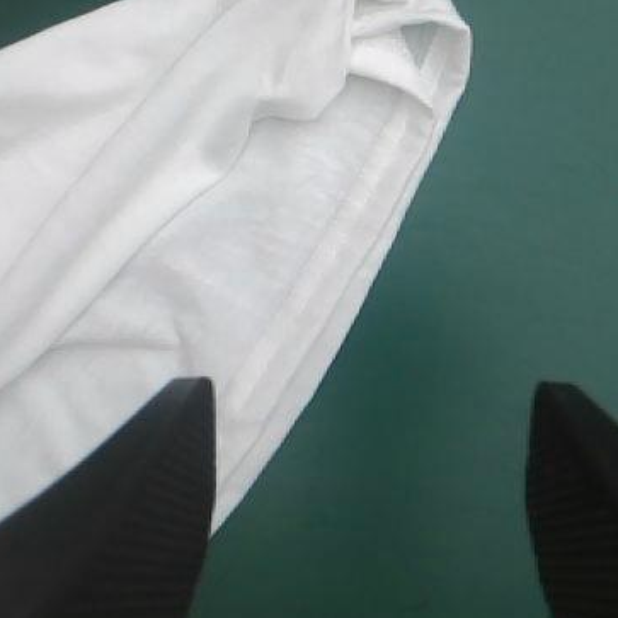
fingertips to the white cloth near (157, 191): 0.207 m
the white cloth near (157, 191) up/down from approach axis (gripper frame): down 0.027 m
